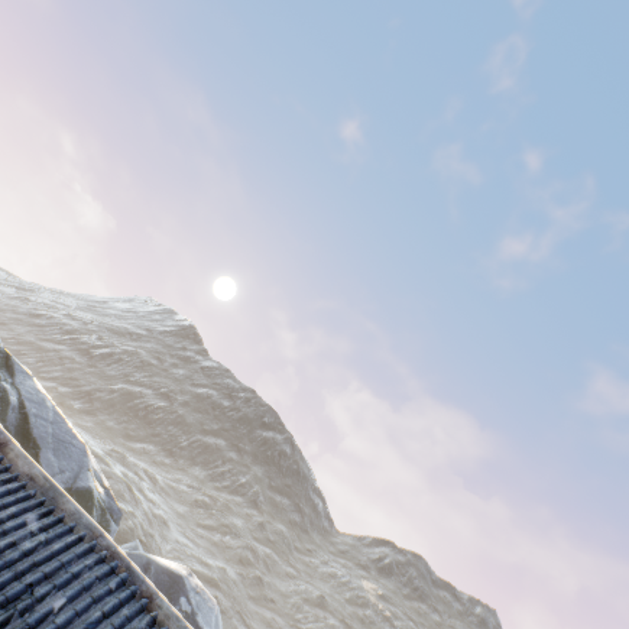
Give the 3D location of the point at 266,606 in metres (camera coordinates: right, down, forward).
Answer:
(-5.99, 35.91, 53.02)

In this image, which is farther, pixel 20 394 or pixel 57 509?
pixel 20 394

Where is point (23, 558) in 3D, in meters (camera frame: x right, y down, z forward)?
(-3.16, 2.65, 4.49)

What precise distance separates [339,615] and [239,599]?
24996mm

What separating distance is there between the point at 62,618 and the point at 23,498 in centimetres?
169

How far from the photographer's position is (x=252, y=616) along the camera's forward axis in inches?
1864

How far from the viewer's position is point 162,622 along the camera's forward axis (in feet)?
14.8

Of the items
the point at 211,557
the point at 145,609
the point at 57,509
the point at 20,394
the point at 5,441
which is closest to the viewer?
the point at 145,609

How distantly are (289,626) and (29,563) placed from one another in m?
60.3

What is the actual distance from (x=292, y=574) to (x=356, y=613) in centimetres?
1200

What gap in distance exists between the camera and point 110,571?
473 centimetres

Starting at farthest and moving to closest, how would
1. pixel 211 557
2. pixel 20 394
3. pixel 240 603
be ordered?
pixel 211 557 → pixel 240 603 → pixel 20 394

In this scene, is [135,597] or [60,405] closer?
[135,597]

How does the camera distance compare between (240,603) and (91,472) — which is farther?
(240,603)

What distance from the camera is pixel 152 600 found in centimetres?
463

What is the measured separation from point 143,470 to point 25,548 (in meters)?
65.1

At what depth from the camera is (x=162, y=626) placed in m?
4.47

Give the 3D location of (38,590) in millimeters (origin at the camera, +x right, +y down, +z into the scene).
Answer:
(-2851, 2849, 4251)

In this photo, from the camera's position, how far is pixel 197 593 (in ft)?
77.1

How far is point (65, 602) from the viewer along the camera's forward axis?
13.9ft

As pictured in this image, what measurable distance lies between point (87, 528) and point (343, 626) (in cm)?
7207

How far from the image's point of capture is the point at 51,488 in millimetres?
5365

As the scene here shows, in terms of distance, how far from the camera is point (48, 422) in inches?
810
